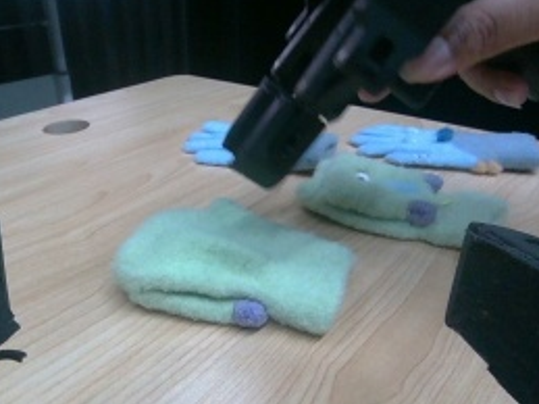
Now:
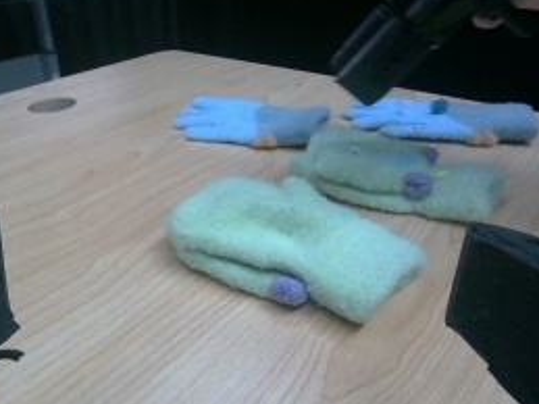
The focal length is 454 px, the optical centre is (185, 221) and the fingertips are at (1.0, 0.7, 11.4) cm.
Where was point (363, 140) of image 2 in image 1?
[369, 167]
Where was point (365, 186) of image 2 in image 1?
[370, 212]
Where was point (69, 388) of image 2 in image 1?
out of view
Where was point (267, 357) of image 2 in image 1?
[273, 378]
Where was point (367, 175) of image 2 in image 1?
[372, 202]
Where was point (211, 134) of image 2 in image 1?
[220, 158]
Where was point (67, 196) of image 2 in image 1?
[80, 217]
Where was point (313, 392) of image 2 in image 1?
out of view
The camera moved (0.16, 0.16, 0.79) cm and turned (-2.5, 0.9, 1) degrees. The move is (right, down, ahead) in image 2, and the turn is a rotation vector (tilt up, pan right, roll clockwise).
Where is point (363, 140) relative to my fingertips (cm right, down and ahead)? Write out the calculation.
Same point in image 1: (369, 167)
Lens distortion: small
With the camera's turn undone = (369, 167) rotated by (2.5, -0.9, -1) degrees = (361, 144)
Shift in y = 144 - 140 = 4 px, too small to triangulate
Depth ≈ 28.5 cm
Right of the camera = (x - centre x) * depth / focal length = (363 - 185) * 28.5 / 454 = 11.2 cm
Down from the camera = (y - centre y) * depth / focal length = (140 - 221) * 28.5 / 454 = -5.1 cm
Offset = (right, down, depth) - fingertips = (11.2, -5.1, 28.5) - (1.0, 0.7, 11.4) = (10.2, -5.8, 17.1) cm
Between the fingers? no
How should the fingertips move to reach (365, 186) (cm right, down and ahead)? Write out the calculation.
Same point in image 1: (370, 212)
Lens distortion: small
With the camera's turn undone = (370, 212) rotated by (2.5, -0.9, -1) degrees = (362, 189)
Shift in x = 362 - 365 = -3 px, too small to triangulate
Depth ≈ 26.5 cm
Right of the camera = (x - centre x) * depth / focal length = (365 - 185) * 26.5 / 454 = 10.5 cm
Down from the camera = (y - centre y) * depth / focal length = (186 - 221) * 26.5 / 454 = -2.0 cm
Offset = (right, down, depth) - fingertips = (10.5, -2.0, 26.5) - (1.0, 0.7, 11.4) = (9.5, -2.7, 15.1) cm
Between the fingers? no
